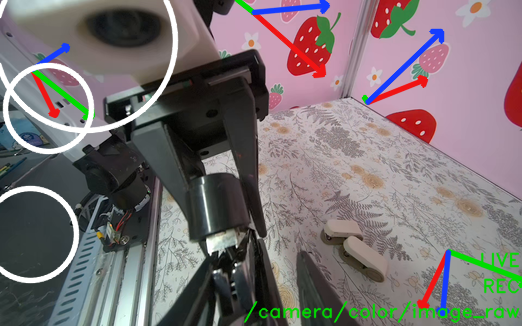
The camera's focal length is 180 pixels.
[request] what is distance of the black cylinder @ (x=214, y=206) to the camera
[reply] 0.077 m
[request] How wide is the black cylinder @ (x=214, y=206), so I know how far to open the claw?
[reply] 0.024 m
